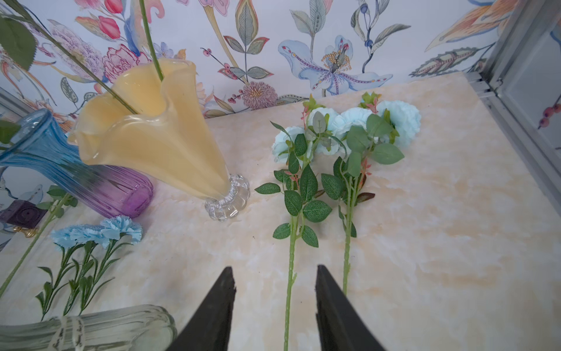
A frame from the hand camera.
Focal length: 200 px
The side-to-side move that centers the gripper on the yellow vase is 11.5 centimeters to the left.
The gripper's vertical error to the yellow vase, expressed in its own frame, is 2.2 centimeters up.
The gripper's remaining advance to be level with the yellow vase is 12.3 centimeters.
